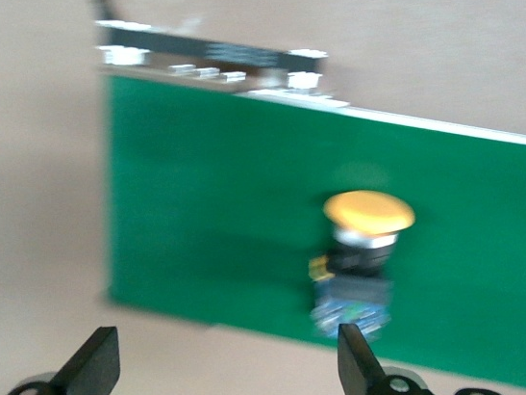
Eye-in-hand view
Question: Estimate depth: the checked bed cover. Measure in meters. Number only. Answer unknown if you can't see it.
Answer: unknown

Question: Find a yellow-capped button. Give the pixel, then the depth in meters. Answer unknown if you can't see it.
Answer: (359, 260), 0.210m

